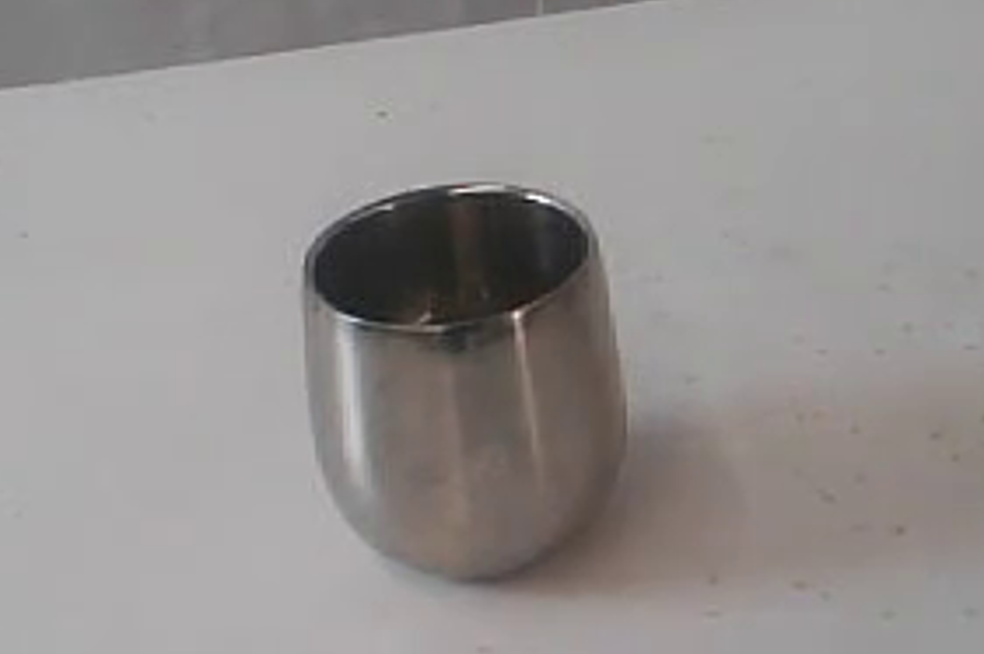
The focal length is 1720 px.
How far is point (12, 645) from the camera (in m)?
0.401
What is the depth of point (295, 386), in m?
0.486
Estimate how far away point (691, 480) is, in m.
0.424
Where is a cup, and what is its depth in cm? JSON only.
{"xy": [463, 368], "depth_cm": 36.0}
